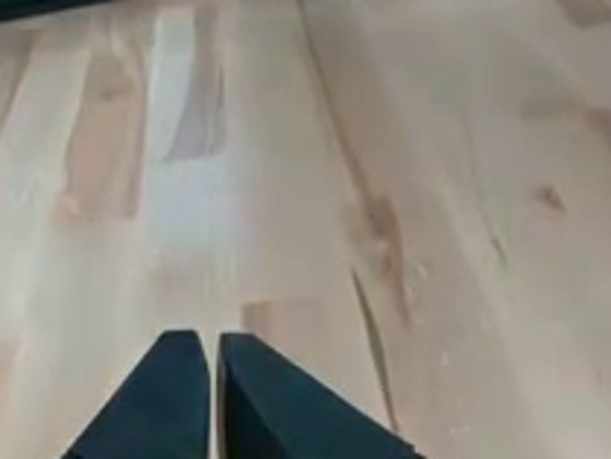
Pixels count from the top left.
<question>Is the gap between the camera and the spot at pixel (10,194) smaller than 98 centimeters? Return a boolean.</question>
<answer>True</answer>
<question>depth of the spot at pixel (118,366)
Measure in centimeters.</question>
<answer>34.6 centimeters.</answer>
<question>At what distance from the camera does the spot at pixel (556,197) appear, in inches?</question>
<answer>16.1 inches.</answer>
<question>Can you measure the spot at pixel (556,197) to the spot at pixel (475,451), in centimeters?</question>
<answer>14.7 centimeters.</answer>
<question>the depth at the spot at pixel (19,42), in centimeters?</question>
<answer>67.0 centimeters.</answer>
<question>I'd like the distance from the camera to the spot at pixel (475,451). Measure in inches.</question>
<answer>11.7 inches.</answer>
